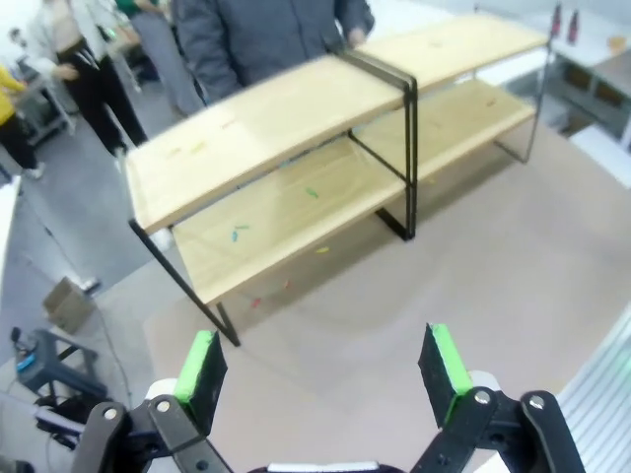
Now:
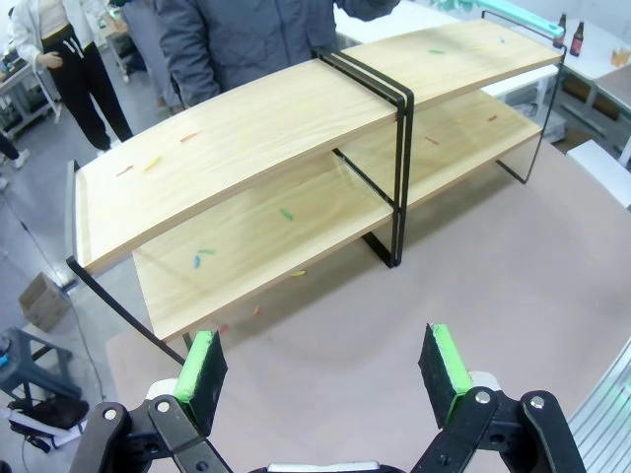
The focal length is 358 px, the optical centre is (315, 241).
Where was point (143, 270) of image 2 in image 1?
[184, 247]
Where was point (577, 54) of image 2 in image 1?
[574, 44]
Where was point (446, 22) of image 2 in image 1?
[444, 18]
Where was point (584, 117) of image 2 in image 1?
[586, 106]
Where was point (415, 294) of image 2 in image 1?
[430, 262]
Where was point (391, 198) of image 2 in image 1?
[404, 175]
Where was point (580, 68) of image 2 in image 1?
[577, 56]
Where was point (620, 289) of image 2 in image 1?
[620, 253]
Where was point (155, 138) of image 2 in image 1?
[196, 126]
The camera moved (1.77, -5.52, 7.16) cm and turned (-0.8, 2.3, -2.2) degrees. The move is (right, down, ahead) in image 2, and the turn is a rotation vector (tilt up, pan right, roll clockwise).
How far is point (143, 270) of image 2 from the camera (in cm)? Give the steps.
Same point in image 1: (184, 247)
Lens distortion: too large to triangulate
Estimated depth ≈ 54.4 cm
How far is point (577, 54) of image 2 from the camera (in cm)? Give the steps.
Same point in image 1: (574, 44)
Lens distortion: too large to triangulate
Estimated depth ≈ 121.7 cm
